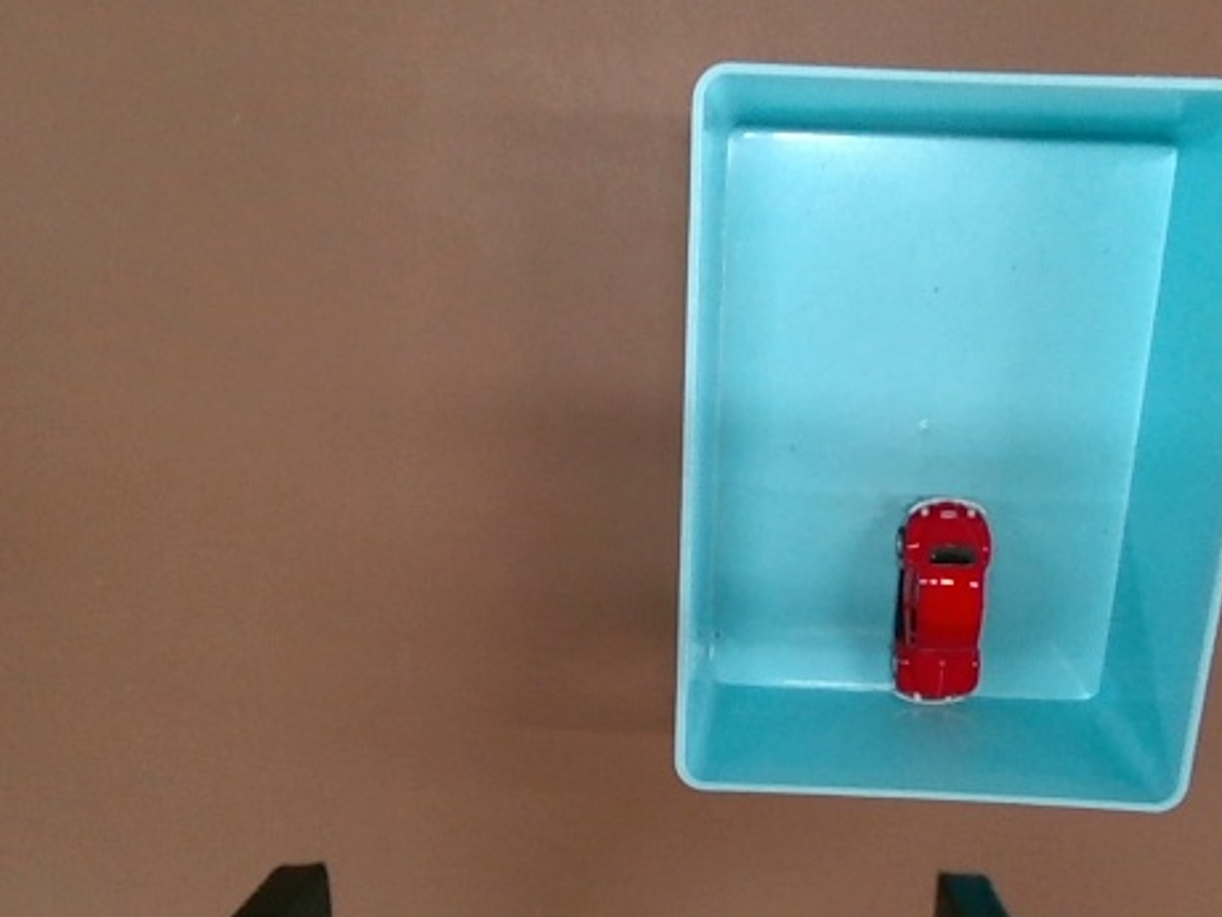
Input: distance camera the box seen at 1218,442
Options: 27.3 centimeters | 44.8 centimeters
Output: 44.8 centimeters
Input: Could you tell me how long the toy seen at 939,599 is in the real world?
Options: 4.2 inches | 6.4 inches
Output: 4.2 inches
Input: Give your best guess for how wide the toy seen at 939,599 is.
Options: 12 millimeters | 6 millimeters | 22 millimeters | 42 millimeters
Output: 42 millimeters
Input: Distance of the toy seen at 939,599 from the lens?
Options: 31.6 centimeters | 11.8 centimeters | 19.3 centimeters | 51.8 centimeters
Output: 51.8 centimeters
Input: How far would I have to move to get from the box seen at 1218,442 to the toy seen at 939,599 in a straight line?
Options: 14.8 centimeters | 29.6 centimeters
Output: 14.8 centimeters
